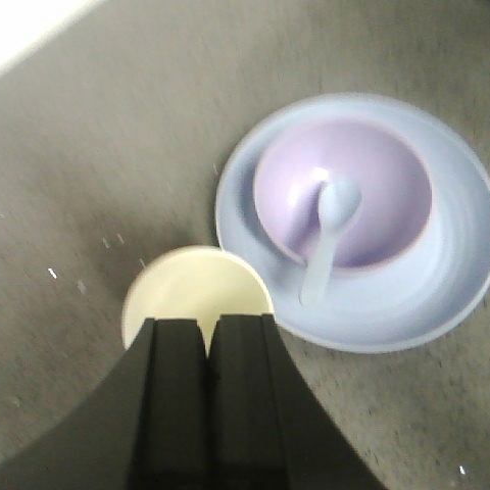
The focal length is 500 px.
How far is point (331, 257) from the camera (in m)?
0.360
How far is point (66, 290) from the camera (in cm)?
44.7
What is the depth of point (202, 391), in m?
0.092
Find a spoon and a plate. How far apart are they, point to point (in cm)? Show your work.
Spoon: pixel (340, 196), depth ~ 43.8 cm
Plate: pixel (397, 306), depth ~ 39.9 cm
Offset in the image plane ~ 9.5 cm
Depth offset = 43.8 - 39.9 = 3.9 cm
Straight-line distance = sqrt(offset in the image plane**2 + depth offset**2) = sqrt(9.5**2 + 3.9**2) = 10.3 cm
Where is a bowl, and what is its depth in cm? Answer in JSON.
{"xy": [320, 150], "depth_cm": 43.4}
